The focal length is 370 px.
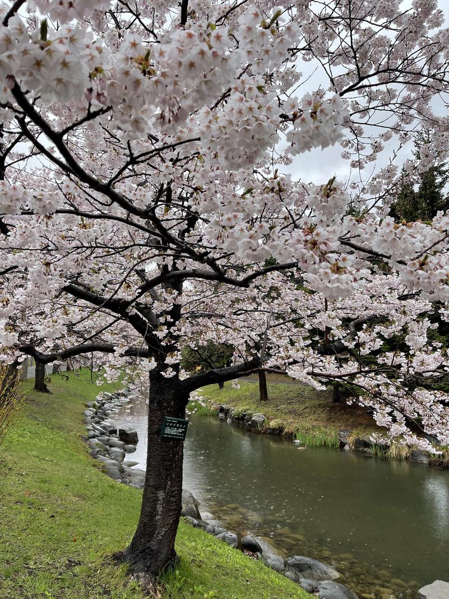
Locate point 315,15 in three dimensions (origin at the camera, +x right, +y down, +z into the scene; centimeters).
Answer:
(83, -259, 334)

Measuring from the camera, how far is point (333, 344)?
427cm

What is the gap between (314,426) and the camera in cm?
1484

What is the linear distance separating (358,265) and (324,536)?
6829 mm

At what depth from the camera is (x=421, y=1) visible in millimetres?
3443

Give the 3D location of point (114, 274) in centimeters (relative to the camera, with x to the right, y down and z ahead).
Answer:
(-175, -39, 582)

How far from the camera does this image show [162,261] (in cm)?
393

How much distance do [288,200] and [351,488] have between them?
9116 millimetres

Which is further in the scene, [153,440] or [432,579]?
[432,579]

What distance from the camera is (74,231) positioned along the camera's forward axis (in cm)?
369

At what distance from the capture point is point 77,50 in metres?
1.22

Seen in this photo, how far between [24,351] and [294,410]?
14.9 meters

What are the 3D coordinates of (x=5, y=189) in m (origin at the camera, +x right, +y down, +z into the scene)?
(-1.37, -0.69, 2.30)

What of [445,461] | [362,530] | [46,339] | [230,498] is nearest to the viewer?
[46,339]

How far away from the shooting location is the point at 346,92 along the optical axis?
3178 mm

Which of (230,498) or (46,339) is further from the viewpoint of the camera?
(230,498)

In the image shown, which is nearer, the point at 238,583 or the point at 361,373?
the point at 361,373

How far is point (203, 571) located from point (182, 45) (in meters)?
5.14

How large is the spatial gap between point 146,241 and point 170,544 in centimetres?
366

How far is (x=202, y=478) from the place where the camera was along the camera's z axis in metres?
10.3

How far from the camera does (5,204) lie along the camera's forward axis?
7.61 ft

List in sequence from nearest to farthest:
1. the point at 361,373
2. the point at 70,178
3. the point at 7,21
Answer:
1. the point at 7,21
2. the point at 70,178
3. the point at 361,373

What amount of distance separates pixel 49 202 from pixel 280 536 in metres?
7.48
